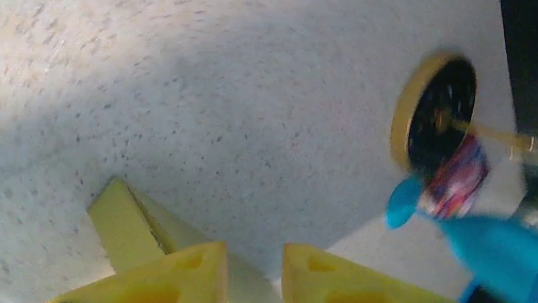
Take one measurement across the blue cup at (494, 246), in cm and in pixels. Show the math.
Actual size ≈ 7.8 cm
Edge pixels: (479, 283), (506, 218)
Apparent size = √((506 - 479)² + (283 - 218)²) = 70 px
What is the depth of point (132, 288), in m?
0.07
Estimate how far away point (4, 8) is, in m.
0.22
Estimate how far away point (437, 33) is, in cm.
47.5
